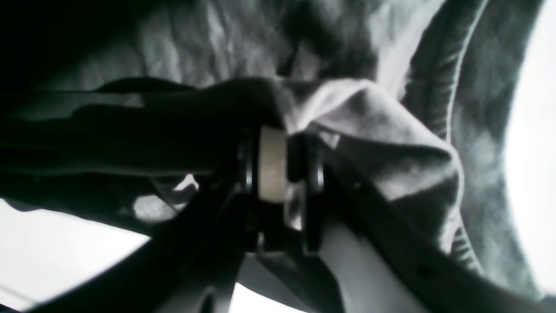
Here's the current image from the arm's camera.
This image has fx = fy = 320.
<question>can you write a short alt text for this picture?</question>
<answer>a dark gripper reaches over crumpled grey and black fabric on a white surface.</answer>
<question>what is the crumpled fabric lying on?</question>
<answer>a white surface</answer>
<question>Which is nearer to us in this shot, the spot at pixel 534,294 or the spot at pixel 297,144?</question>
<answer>The spot at pixel 297,144</answer>
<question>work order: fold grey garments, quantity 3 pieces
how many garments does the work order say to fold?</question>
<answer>3 pieces</answer>
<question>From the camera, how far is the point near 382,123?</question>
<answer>12.0 cm</answer>
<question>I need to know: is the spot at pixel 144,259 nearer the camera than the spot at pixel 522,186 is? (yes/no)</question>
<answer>Yes</answer>
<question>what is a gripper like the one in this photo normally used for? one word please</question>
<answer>grasping</answer>
